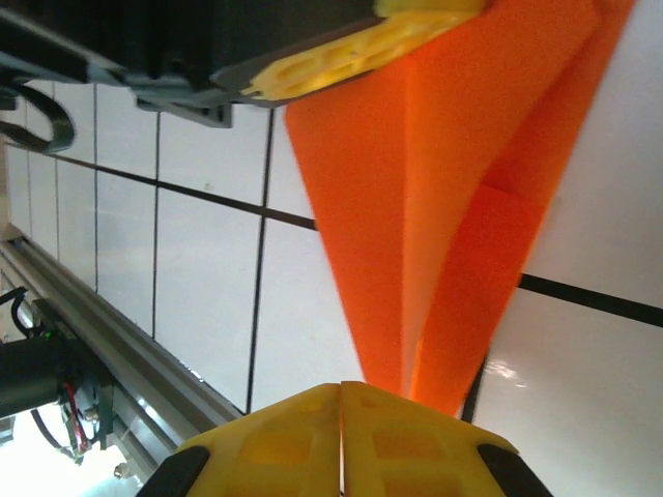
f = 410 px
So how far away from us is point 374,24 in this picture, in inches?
around 3.3 inches
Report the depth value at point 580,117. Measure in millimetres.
around 93 millimetres
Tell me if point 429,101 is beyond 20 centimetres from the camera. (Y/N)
N
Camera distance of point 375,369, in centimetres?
around 13.3 centimetres
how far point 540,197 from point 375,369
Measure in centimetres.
around 7.2 centimetres
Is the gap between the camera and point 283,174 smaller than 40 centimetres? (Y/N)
Y
